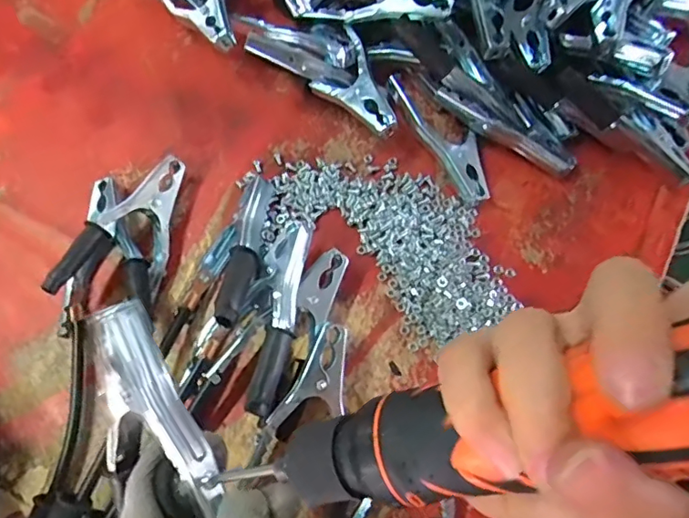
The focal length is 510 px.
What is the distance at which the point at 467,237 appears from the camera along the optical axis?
1.482 feet

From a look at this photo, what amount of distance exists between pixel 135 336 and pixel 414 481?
159mm

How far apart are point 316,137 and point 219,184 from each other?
101 mm

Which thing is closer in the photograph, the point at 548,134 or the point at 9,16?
the point at 548,134

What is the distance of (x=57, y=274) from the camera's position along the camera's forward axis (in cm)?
38.5

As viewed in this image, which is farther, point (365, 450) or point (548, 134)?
point (548, 134)

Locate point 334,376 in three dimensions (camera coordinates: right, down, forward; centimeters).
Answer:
(-0.8, 8.5, 37.4)

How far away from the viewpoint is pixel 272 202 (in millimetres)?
459

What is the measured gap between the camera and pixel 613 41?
420 millimetres

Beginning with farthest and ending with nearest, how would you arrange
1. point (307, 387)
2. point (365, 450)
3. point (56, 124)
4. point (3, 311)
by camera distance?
point (56, 124) → point (3, 311) → point (307, 387) → point (365, 450)

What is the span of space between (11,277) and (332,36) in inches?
13.91

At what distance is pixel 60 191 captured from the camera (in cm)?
46.9

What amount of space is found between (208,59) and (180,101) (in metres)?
0.051

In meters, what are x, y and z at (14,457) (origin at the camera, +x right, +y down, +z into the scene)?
(-0.253, 0.152, 0.394)

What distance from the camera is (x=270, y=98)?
0.496m

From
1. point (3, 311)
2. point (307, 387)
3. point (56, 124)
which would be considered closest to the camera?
point (307, 387)

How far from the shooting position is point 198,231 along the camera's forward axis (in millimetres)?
457

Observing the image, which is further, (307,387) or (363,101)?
(363,101)

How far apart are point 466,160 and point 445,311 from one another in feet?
0.451

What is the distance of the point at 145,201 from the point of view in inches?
16.92

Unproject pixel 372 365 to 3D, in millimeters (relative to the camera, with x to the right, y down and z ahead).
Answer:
(22, 86, 417)

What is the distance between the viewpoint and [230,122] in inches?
19.35

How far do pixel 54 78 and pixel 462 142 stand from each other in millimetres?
407
